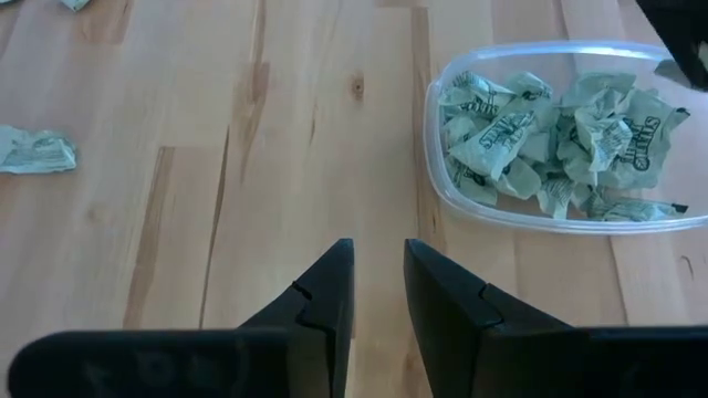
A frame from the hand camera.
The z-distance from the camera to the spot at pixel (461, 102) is 17.9 centimeters.
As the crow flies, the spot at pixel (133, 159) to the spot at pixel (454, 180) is 19.8 centimeters.
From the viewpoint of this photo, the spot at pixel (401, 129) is 22.8 centimeters away.
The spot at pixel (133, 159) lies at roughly 23.0 centimeters from the camera.
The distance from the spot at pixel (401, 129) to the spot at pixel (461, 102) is 5.4 centimeters.
